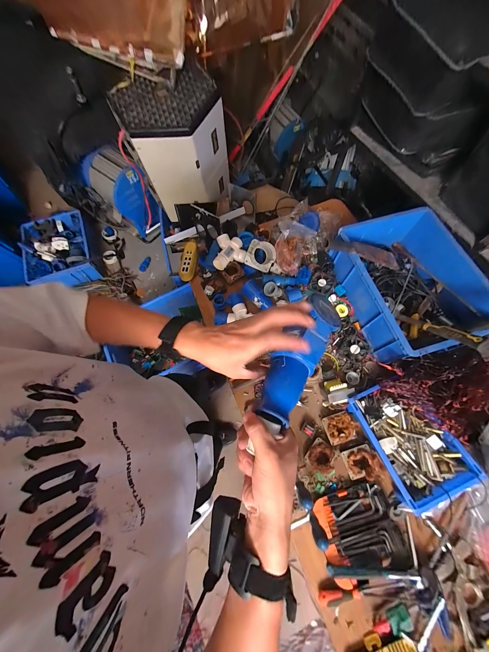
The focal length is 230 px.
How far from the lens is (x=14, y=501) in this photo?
17.2 cm

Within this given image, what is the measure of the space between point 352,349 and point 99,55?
1.623 meters

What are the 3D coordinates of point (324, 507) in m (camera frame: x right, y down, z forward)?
(0.230, 0.519, 0.664)

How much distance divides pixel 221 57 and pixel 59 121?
899mm

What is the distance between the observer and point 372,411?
665 mm

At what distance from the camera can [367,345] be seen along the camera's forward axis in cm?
79.3

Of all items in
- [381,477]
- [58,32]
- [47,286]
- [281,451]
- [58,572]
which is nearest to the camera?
[58,572]

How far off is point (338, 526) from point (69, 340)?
811 millimetres

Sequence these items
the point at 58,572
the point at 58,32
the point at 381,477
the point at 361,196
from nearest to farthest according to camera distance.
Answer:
the point at 58,572 < the point at 381,477 < the point at 58,32 < the point at 361,196

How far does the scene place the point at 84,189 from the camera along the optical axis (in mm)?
1487

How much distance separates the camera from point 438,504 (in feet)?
1.988

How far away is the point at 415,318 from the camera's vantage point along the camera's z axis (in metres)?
0.784

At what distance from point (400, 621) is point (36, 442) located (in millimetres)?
923

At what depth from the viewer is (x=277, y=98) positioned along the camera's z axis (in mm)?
1355

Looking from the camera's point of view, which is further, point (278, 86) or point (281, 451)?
point (278, 86)

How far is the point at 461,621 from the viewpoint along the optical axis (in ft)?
1.915

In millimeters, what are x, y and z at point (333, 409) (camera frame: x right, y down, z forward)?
(285, 266, 744)

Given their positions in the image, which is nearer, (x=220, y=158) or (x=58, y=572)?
(x=58, y=572)

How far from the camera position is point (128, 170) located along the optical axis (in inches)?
56.10

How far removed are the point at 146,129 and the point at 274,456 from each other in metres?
1.322

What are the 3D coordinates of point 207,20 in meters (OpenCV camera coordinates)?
(-0.177, -1.486, 1.130)

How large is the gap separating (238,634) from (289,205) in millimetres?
1600

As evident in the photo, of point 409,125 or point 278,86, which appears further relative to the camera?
point 278,86
